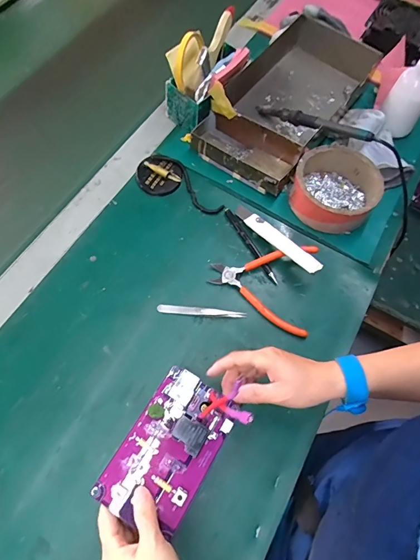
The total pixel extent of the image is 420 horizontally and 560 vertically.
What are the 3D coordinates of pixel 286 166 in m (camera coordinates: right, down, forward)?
(0.113, -0.167, 0.538)

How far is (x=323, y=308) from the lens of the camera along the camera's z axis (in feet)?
1.608

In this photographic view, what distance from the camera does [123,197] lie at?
21.29 inches

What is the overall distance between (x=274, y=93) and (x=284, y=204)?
237mm

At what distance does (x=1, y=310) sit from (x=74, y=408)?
15.8 centimetres

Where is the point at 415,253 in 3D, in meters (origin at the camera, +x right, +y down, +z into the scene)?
(0.670, -0.088, 1.189)

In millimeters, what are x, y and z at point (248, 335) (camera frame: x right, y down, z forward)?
(49, 72, 466)

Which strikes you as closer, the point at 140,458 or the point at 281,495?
the point at 140,458

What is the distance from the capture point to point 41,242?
1.690ft

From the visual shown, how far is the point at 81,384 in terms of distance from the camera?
17.07 inches

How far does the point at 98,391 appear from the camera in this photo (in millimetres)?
432

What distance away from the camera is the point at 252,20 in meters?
0.722

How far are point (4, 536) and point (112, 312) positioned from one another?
253 millimetres

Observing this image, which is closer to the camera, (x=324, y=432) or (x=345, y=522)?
(x=345, y=522)

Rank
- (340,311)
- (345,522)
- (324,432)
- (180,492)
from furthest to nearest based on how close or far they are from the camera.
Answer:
1. (324,432)
2. (340,311)
3. (180,492)
4. (345,522)

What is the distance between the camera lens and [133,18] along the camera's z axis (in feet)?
2.495

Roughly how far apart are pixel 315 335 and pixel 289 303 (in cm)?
5.4

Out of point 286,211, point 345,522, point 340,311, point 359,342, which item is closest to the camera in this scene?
point 345,522

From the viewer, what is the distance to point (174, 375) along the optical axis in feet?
1.253

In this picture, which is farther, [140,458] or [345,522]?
[140,458]

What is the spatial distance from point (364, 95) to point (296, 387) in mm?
566

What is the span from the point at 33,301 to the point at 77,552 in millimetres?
281

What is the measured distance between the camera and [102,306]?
475 millimetres
